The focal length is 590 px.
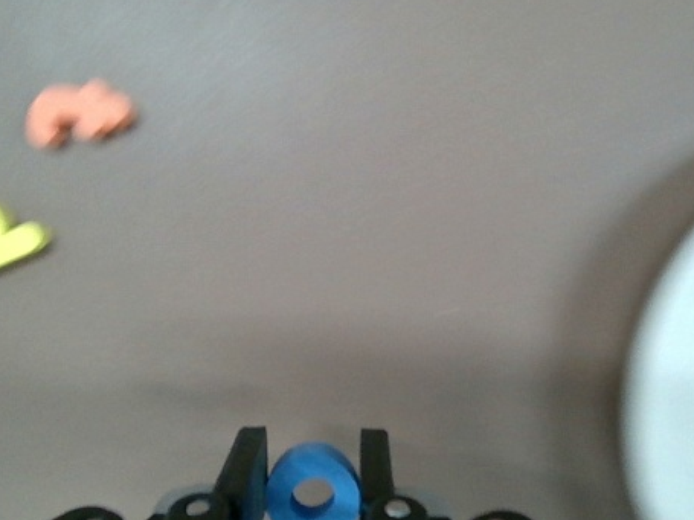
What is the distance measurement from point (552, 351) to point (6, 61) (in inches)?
8.41

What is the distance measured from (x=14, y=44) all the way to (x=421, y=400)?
0.608ft

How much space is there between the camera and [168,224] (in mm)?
204

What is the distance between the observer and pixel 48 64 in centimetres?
19.7

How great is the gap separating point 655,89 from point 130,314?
201 mm

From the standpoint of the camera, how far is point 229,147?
0.202 meters

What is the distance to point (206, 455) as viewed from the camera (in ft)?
0.693

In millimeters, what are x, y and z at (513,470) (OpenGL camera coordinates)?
(61, -77, -216)

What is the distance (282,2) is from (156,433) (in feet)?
0.513

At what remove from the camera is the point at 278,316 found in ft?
0.683

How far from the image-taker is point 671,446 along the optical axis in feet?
0.685

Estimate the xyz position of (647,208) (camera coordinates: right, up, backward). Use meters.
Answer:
(0.108, 0.019, -0.209)

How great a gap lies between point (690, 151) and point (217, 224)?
0.170 m

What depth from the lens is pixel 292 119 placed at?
0.663 ft

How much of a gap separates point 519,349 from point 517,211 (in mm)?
50

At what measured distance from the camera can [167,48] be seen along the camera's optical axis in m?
0.198

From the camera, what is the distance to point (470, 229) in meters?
0.208

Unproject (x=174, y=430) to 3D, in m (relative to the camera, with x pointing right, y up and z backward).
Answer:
(-0.061, -0.060, -0.210)
